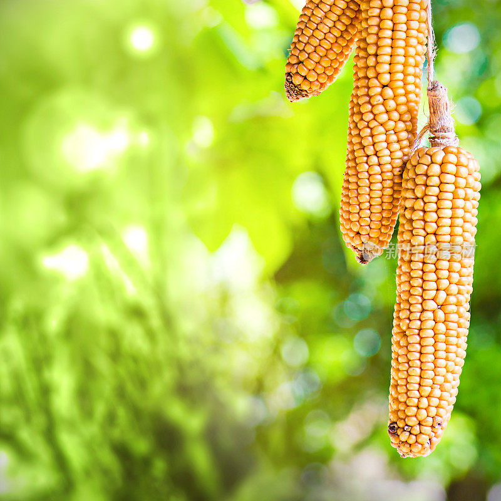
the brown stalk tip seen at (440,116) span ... 4.0 centimeters.
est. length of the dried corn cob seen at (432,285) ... 21.8 centimeters.
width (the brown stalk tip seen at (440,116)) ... 1.4 centimeters.
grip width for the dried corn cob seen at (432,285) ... 4.3 centimeters.
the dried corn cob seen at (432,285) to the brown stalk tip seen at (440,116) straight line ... 10.1 centimeters.
